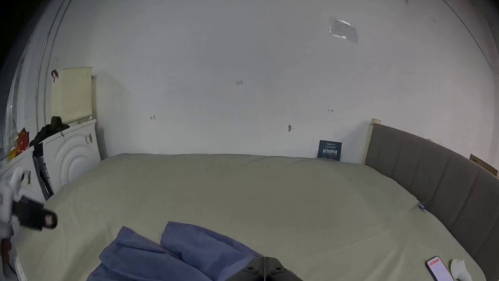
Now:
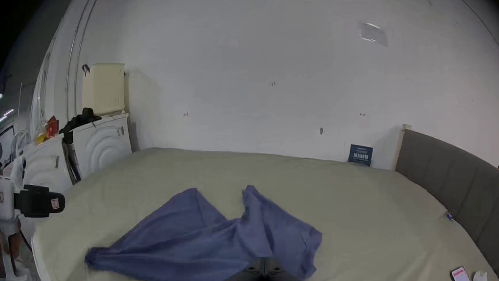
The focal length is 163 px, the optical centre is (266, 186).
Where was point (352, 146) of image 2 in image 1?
[321, 142]
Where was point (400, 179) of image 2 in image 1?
[370, 173]
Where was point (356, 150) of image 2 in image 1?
[325, 146]
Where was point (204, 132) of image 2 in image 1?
[171, 135]
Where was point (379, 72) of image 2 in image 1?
[348, 68]
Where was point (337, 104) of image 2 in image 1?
[305, 101]
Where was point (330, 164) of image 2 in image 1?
[299, 162]
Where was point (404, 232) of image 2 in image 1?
[375, 226]
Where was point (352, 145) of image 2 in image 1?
[321, 141]
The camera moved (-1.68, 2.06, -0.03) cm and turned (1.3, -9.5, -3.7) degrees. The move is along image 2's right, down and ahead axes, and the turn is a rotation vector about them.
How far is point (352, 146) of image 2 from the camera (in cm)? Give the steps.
In image 1: (321, 142)
Lens distortion: too large to triangulate
Depth by eye ≈ 100.2 cm
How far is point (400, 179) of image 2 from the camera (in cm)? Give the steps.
In image 1: (370, 173)
Lens distortion: too large to triangulate
Depth by eye ≈ 73.0 cm
